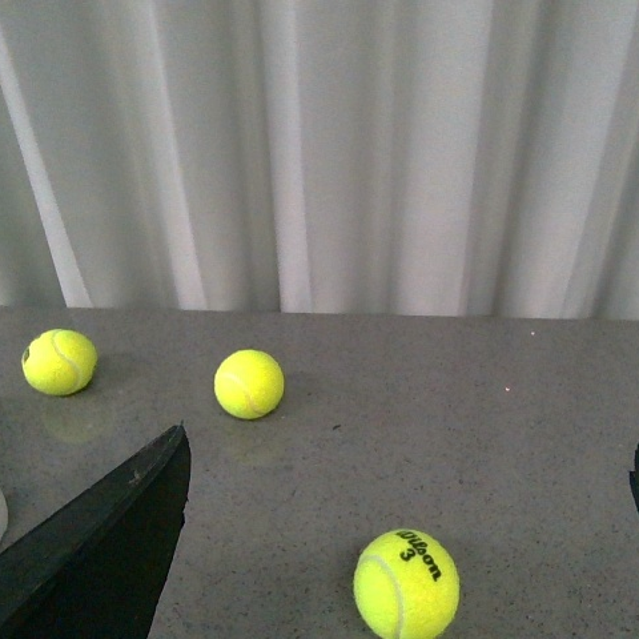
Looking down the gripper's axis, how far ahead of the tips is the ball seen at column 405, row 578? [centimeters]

11.7

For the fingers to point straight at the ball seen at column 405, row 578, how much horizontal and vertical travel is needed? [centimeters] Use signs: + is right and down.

(1.8, 21.2)

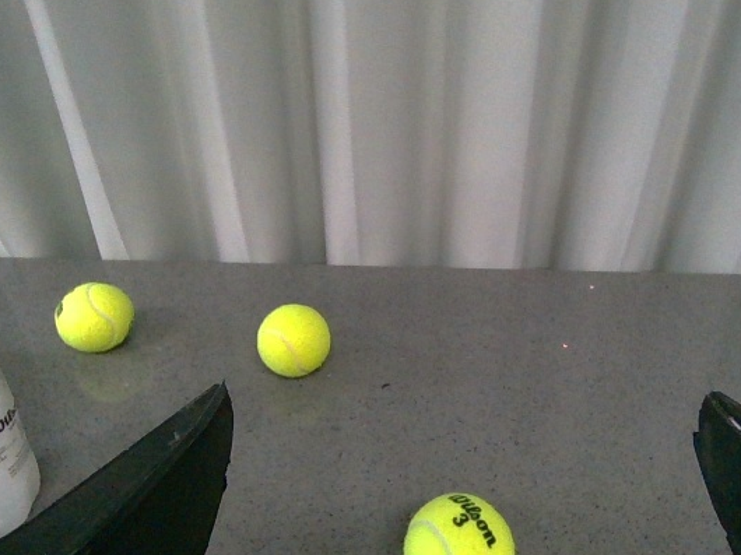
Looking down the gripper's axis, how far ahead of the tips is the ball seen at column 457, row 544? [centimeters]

11.7

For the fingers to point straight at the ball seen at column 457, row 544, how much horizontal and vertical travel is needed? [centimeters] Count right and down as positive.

(1.8, 21.2)

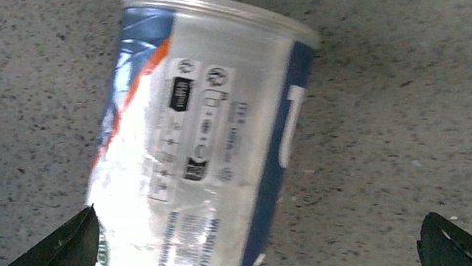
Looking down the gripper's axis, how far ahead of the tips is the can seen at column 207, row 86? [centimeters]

3.5

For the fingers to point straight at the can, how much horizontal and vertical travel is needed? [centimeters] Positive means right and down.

(-1.2, -2.3)

